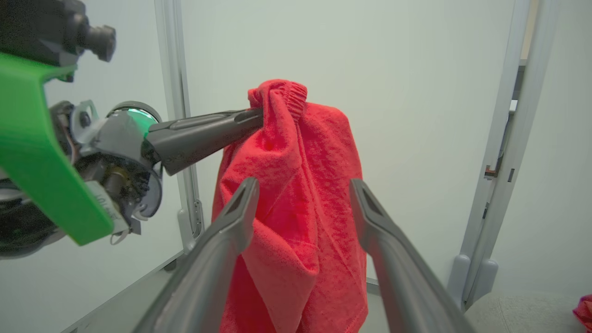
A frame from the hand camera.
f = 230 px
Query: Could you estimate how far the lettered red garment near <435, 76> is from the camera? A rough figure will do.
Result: I can't find the lettered red garment in this picture.
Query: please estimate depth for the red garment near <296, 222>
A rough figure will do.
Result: Looks like 0.15 m.
